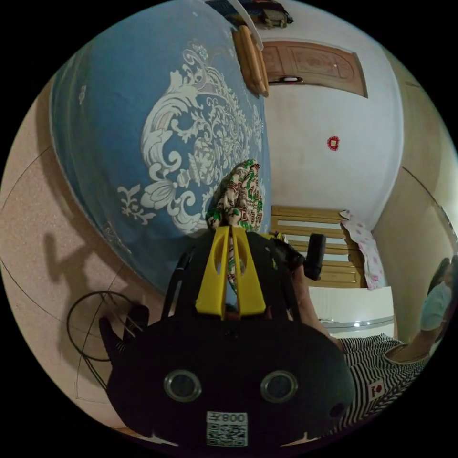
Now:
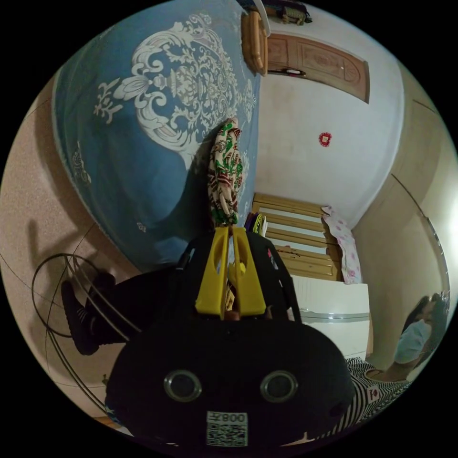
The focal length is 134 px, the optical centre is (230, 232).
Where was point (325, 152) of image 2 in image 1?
[335, 157]
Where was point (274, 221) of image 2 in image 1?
[293, 233]
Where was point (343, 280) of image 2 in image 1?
[366, 286]
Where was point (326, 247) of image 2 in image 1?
[348, 253]
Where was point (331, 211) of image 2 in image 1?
[349, 215]
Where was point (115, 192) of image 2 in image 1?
[159, 266]
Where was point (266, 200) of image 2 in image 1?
[284, 212]
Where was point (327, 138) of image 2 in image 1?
[335, 142]
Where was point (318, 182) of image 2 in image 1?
[333, 188]
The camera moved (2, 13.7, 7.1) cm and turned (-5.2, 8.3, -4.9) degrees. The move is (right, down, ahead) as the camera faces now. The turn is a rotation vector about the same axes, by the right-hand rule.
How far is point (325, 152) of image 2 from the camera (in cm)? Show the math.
In image 1: (335, 157)
Lens distortion: too large to triangulate
Depth: about 259.8 cm
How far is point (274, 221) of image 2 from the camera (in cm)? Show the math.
In image 1: (293, 233)
Lens distortion: small
With the camera's turn undone = (293, 233) rotated by (5.2, -8.3, 4.9) degrees = (271, 225)
Parallax in y = 225 - 221 = 4 px, too small to triangulate
Depth: about 363.1 cm
